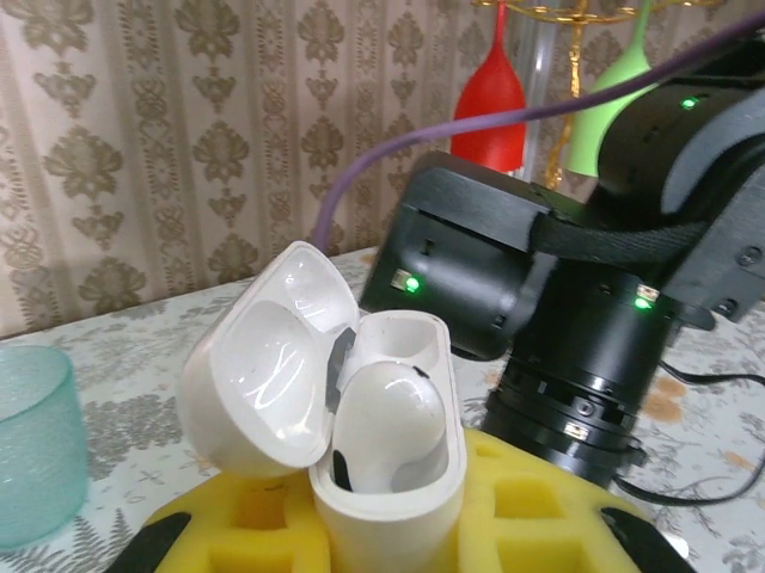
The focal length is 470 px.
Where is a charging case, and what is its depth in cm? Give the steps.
Pixel: (267, 375)
Opposite edges: (227, 310), (460, 504)
Apparent size = √((460 - 227)² + (504 - 310)²) = 303 px
Actual size ≈ 4.0 cm
Depth = focal length · actual size / apparent size = 470 · 4.0 / 303 = 6.2 cm
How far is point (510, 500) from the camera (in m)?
0.069
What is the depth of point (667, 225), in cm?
14.6
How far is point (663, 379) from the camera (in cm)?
44.5
